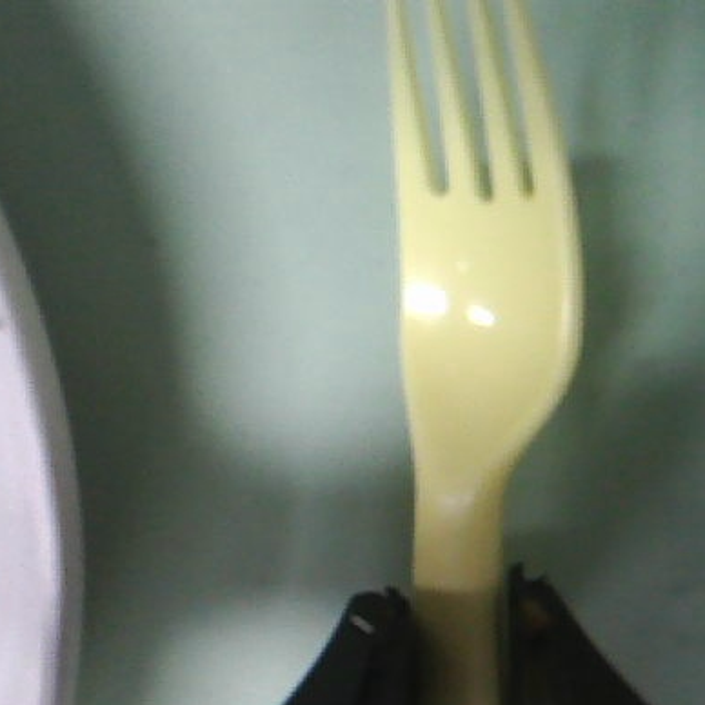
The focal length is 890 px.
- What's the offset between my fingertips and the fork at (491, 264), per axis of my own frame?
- 0.003 meters right, 0.050 meters up and 0.012 meters forward to get there.
